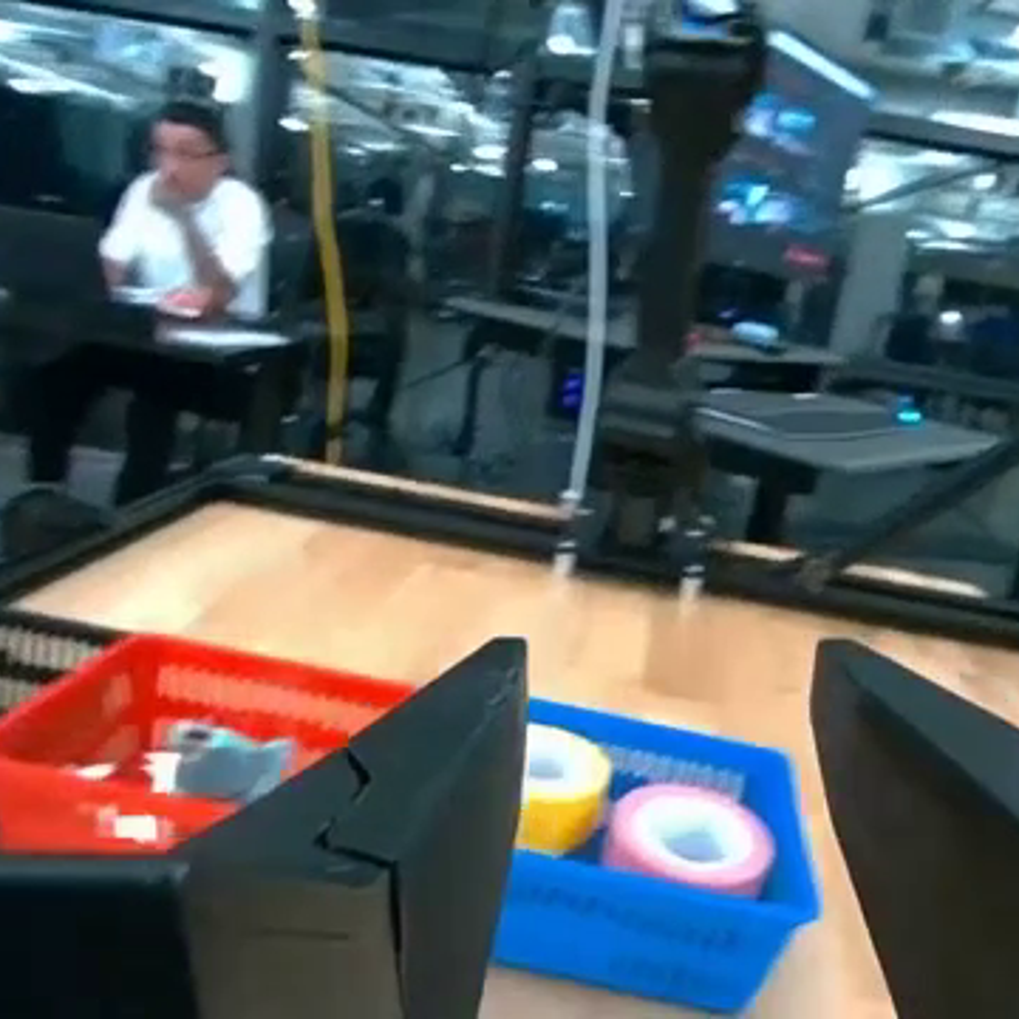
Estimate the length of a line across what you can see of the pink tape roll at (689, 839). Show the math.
Physical size: about 6.2 cm
Edge pixels: (610, 818), (774, 854)
Apparent size = sqrt((774 - 610)^2 + (854 - 818)^2) = 168 px
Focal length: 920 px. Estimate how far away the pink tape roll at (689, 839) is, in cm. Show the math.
Depth = focal length * physical size / apparent size = 920 * 6.2 / 168 = 34.0 cm
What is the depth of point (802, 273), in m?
1.669
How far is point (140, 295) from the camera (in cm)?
224.1
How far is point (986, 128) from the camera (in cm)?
341.8
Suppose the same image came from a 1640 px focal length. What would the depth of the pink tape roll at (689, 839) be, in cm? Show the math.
Depth = focal length * physical size / apparent size = 1640 * 6.2 / 168 = 60.5 cm
